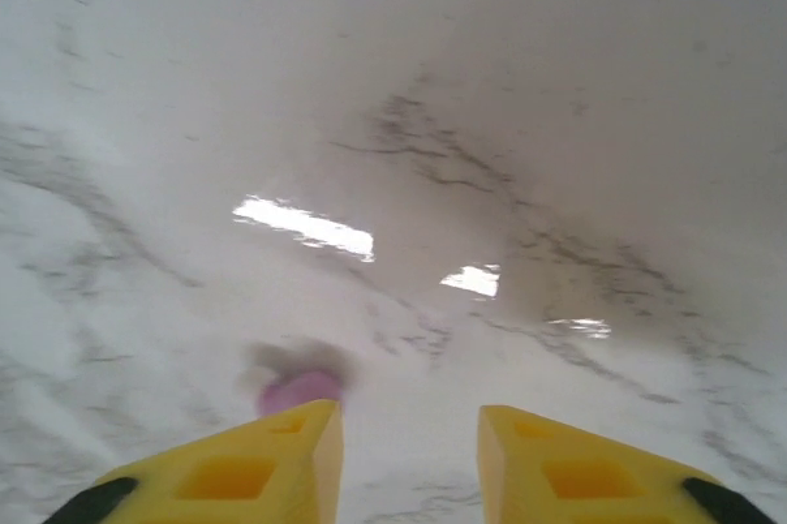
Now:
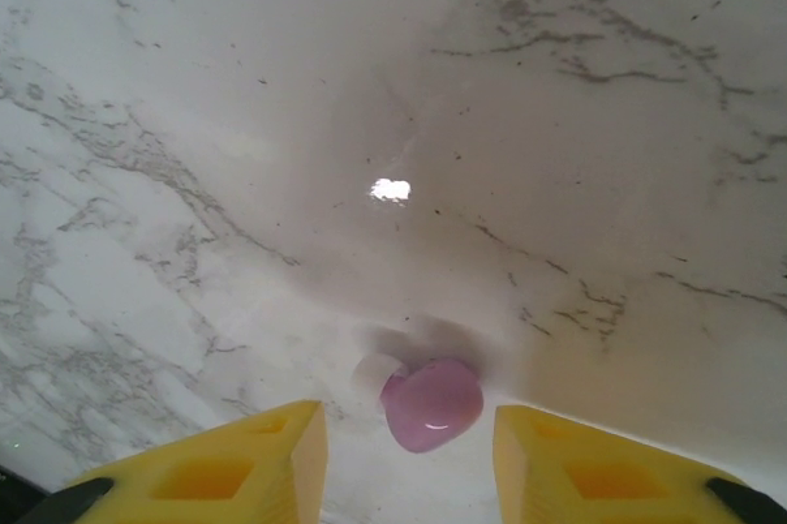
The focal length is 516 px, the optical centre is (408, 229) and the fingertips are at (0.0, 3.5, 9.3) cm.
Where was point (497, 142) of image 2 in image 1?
[370, 212]
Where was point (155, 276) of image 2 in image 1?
[39, 286]
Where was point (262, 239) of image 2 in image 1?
[167, 262]
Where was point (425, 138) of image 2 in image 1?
[318, 199]
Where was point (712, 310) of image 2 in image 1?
[503, 341]
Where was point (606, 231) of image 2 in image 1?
[439, 281]
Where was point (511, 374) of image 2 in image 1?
[366, 384]
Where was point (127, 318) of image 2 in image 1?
out of view
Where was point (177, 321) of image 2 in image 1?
[55, 330]
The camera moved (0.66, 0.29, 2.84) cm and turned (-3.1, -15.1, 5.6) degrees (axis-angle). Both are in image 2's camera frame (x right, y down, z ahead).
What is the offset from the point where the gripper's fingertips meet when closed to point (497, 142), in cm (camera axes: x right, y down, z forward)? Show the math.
Match in image 1: (370, 212)
Lens distortion: small
Corrected for the turn = (370, 212) rotated by (3.1, 15.1, -5.6) degrees = (504, 180)
Parallax in y = 180 - 142 = 38 px
Pixels from centre = 180 - 229 = -49 px
Depth = (focal length * move down - pixels from centre * move ahead) / parallax = (516 * 0.29 - (-49) * 2.84) / 38 = (149.64 - (-139.16)) / 38 = 288.8 / 38 = 7.6 cm
Right of the camera = (x - centre x) * depth / focal length = (497 - 408) * 7.6 / 516 = 1.3 cm
Down from the camera = (y - centre y) * depth / focal length = (142 - 229) * 7.6 / 516 = -1.3 cm
Offset = (right, down, depth) - fingertips = (1.3, -1.3, 7.6) - (0.0, 3.5, 9.3) = (1.3, -4.8, -1.7) cm
Would the fingertips close on that exact spot? no
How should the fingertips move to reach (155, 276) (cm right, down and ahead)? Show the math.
Match in image 1: (39, 286)
Lens distortion: small
Corrected for the turn = (39, 286) rotated by (3.1, 15.1, -5.6) degrees = (221, 277)
Parallax in x = 221 - 155 = 66 px
Pixels from centre = 221 - 408 = -187 px
Depth = (focal length * move right - pixels from centre * move ahead) / parallax = (516 * 0.66 - (-187) * 2.84) / 66 = (340.56 - (-531.08)) / 66 = 871.64 / 66 = 13.2 cm
Right of the camera = (x - centre x) * depth / focal length = (155 - 408) * 13.2 / 516 = -6.5 cm
Down from the camera = (y - centre y) * depth / focal length = (276 - 229) * 13.2 / 516 = 1.2 cm
Offset = (right, down, depth) - fingertips = (-6.5, 1.2, 13.2) - (0.0, 3.5, 9.3) = (-6.5, -2.3, 3.9) cm
Would the fingertips close on that exact spot? no
